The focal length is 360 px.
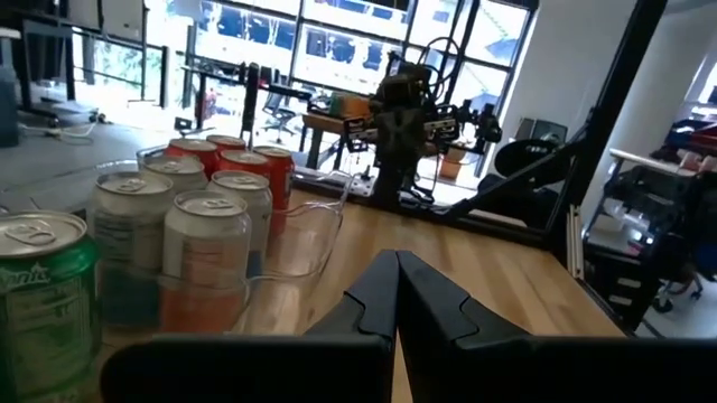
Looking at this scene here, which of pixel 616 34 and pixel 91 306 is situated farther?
pixel 616 34

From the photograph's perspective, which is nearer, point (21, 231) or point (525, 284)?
point (21, 231)

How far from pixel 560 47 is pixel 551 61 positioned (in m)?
0.12

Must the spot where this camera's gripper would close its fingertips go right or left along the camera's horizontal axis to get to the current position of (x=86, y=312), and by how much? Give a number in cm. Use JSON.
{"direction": "left", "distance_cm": 17.7}

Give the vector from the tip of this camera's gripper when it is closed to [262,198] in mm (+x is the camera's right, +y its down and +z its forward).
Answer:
(-100, -25, 218)

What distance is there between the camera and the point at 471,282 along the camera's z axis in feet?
1.51

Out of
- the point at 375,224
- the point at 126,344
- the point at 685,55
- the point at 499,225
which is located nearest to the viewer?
the point at 126,344

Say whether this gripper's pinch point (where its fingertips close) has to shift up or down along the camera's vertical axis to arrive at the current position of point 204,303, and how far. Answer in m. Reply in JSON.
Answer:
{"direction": "down", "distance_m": 0.062}

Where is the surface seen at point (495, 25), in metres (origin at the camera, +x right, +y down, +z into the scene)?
(1.132, -1.523, 3.050)

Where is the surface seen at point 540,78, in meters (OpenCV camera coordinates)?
(1.477, -1.043, 2.982)

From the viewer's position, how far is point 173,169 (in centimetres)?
28.3

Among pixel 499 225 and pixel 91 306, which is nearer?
pixel 91 306

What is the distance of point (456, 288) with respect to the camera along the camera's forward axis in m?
0.08

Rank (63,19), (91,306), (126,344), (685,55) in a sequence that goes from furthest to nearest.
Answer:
(63,19) > (685,55) > (126,344) > (91,306)

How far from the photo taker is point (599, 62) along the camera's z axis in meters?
2.85

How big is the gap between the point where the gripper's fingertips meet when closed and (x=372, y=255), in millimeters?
359

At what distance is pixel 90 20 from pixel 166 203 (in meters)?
3.96

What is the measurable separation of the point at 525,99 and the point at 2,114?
13.397 ft

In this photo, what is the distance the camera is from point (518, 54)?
307.3 centimetres

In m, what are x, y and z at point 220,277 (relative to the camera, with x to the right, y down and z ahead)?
(-0.115, 0.059, 0.294)

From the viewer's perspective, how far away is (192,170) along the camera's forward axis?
0.28 meters

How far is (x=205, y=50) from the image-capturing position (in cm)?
326.6

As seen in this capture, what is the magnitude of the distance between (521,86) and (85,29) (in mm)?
3819

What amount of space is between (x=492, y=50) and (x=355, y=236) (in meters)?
3.15

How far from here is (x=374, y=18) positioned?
305.4 cm

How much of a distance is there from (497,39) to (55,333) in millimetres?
3499

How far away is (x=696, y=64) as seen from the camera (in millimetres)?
2530
